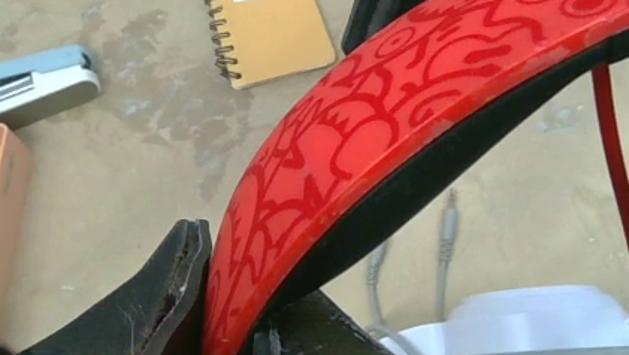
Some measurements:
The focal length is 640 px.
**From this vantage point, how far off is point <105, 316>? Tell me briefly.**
Looks like 89 mm.

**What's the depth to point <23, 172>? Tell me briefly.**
442 mm or so.

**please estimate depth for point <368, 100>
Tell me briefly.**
Approximately 82 mm.

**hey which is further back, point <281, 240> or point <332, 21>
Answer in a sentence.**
Point <332, 21> is deeper.

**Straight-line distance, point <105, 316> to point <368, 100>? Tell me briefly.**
About 47 mm.

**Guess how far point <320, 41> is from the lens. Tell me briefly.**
481 mm.

